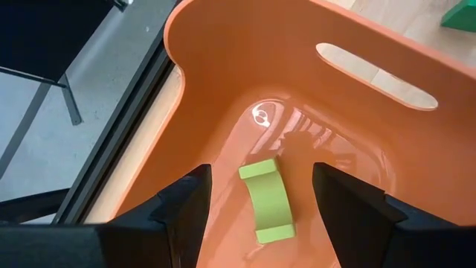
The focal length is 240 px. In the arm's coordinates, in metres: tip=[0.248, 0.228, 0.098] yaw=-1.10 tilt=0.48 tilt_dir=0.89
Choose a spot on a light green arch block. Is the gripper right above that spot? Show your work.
Light green arch block: at (267, 200)
Spot straight below the gripper: (274, 169)
Gap right in the image ≈ -0.006 m
Gap up in the image ≈ -0.025 m
Image right, in the arm's axes = (cos(yaw), sin(yaw)) = (cos(-1.10), sin(-1.10)) = (0.454, -0.891)
Image up, in the arm's axes = (-sin(yaw), cos(yaw)) = (0.891, 0.454)
Move = gap right × image right + gap up × image up = -0.006 × (0.454, -0.891) + (-0.025) × (0.891, 0.454) = (-0.025, -0.006) m
Goal = tip + move = (0.248, 0.228) + (-0.025, -0.006) = (0.223, 0.222) m
Distance to move = √((-0.025)² + (-0.006)²) = 0.026 m
Lined up (within 0.02 m)? 0.026 ≥ 0.02, so no
